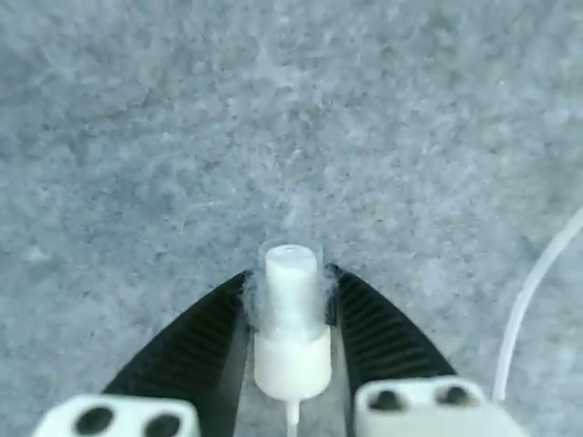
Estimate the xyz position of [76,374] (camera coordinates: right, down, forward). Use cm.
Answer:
(-7.5, 5.5, 14.5)

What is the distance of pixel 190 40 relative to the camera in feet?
0.325

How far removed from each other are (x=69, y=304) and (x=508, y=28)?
5.71 inches

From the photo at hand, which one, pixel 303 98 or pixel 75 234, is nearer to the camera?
pixel 303 98

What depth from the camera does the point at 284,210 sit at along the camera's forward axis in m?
0.115

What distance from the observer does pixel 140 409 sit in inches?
2.90

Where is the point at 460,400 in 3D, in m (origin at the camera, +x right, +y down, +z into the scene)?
(0.031, 0.033, 0.075)

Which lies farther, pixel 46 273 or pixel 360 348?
pixel 46 273

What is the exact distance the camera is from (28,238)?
0.409ft

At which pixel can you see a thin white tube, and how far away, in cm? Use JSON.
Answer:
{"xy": [529, 280], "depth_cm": 11.7}

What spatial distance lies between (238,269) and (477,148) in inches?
2.88

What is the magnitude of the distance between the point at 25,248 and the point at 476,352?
142 mm

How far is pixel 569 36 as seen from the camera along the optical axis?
0.093 meters

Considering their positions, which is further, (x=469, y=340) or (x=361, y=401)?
(x=469, y=340)

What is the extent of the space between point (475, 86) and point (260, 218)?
2.51 inches

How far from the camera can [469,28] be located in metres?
0.094

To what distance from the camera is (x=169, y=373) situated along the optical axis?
0.086 metres

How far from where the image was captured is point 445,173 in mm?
107
